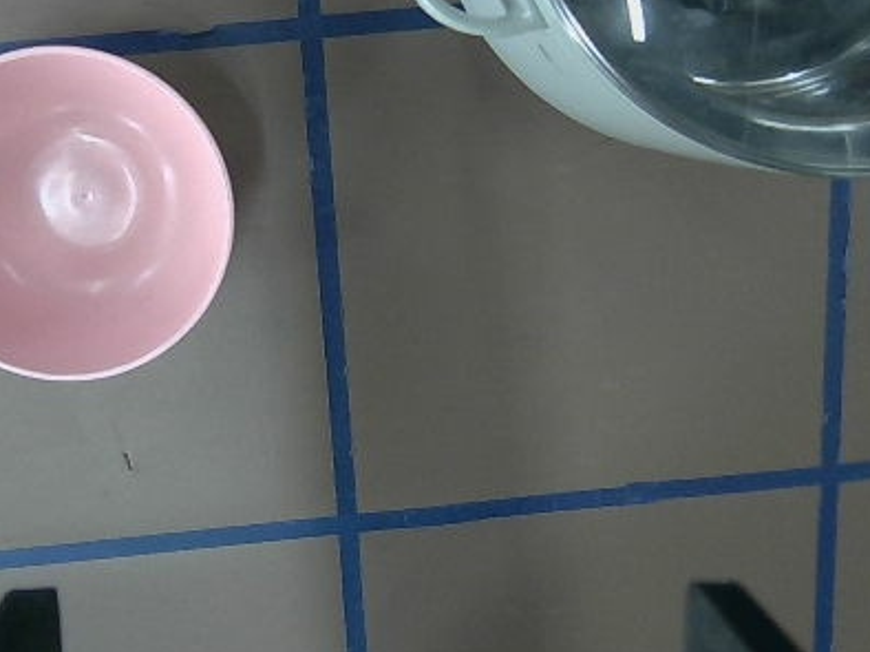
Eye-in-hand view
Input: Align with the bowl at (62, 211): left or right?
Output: Left
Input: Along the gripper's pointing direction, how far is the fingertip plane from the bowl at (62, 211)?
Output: 11.6in
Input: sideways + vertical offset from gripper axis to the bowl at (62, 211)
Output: Left: 4.4in; up: 1.6in
